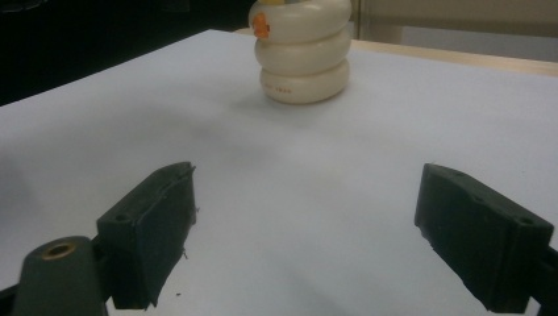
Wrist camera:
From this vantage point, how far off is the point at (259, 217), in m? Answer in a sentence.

I'd estimate 0.197 m.

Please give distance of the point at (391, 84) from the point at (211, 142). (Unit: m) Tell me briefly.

Around 0.208 m, point to point.

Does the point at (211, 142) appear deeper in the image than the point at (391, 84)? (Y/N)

N

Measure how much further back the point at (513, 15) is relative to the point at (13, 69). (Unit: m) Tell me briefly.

0.781 m, approximately.

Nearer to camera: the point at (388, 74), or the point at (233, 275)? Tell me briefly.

Should be the point at (233, 275).

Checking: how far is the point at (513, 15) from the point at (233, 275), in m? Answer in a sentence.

I'd say 1.720 m.

